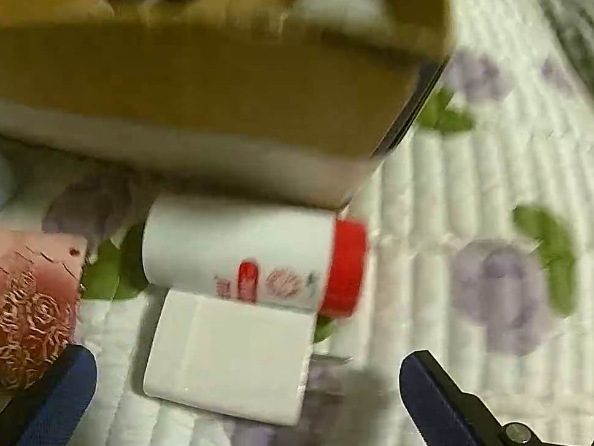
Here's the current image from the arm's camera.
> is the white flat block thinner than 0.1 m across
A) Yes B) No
A
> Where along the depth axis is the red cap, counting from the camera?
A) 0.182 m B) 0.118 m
B
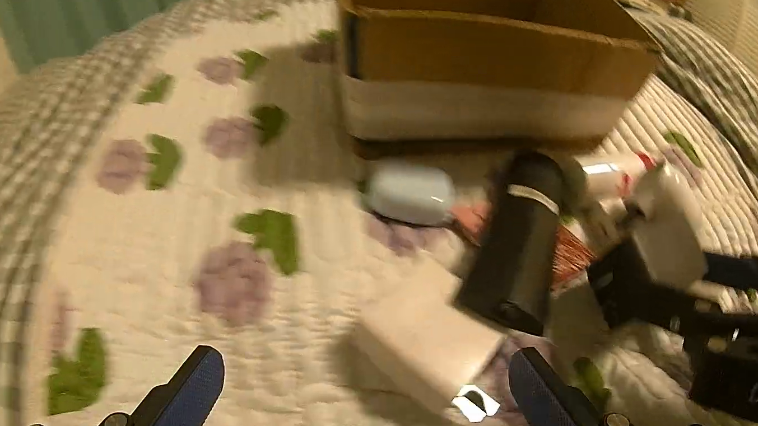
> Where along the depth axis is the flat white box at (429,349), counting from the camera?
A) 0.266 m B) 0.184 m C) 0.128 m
C
